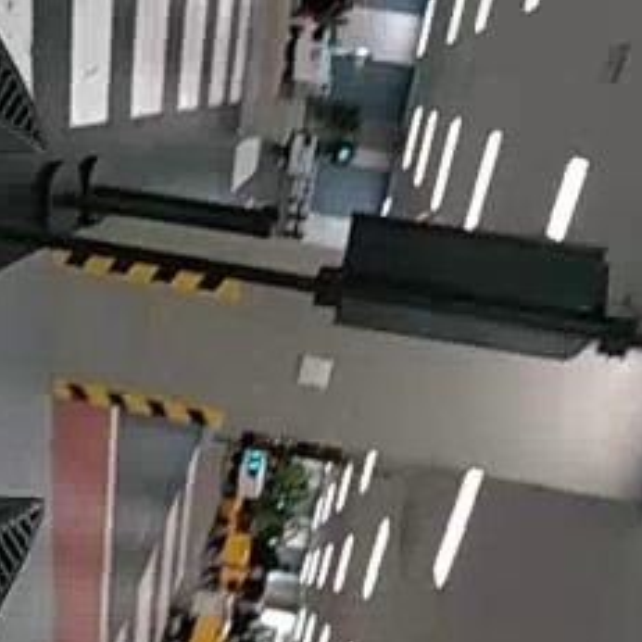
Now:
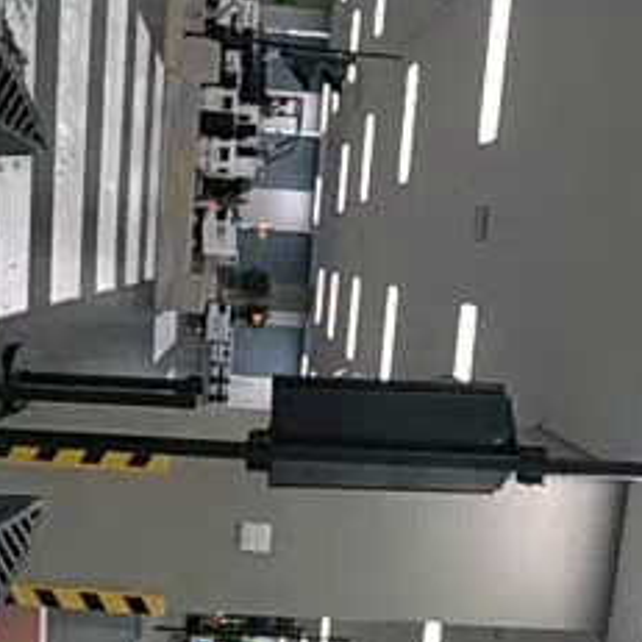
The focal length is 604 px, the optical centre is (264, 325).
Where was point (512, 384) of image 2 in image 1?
[612, 251]
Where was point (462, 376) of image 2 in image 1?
[556, 236]
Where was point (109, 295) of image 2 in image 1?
[191, 115]
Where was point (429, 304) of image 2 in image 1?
[534, 154]
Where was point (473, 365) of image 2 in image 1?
[570, 226]
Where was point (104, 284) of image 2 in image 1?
[186, 102]
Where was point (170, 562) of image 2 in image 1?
[231, 383]
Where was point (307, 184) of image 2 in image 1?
[417, 6]
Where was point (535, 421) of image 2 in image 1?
[626, 293]
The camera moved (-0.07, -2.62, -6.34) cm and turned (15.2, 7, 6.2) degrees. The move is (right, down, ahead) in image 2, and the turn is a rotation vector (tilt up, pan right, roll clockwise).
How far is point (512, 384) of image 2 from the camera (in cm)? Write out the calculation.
In image 1: (612, 251)
Lens distortion: small
Corrected for the turn = (612, 251) rotated by (-15.2, -7, -6.2) degrees = (518, 380)
Parallax in x = 518 − 512 = 6 px, too small to triangulate
Depth ≈ 370.0 cm
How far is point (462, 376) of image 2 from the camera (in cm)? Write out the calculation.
In image 1: (556, 236)
Lens distortion: small
Corrected for the turn = (556, 236) rotated by (-15.2, -7, -6.2) degrees = (465, 372)
Parallax in y = 372 − 376 = -4 px, too small to triangulate
Depth ≈ 452.6 cm
